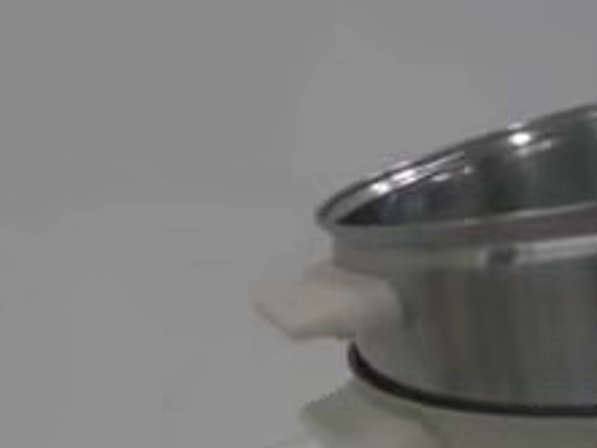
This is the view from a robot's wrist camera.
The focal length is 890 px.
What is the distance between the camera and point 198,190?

26.9 inches

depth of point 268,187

27.7 inches

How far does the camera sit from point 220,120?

26.9 inches

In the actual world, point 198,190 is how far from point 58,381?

7.2 inches

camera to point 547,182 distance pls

21.3 inches

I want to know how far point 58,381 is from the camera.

25.9 inches

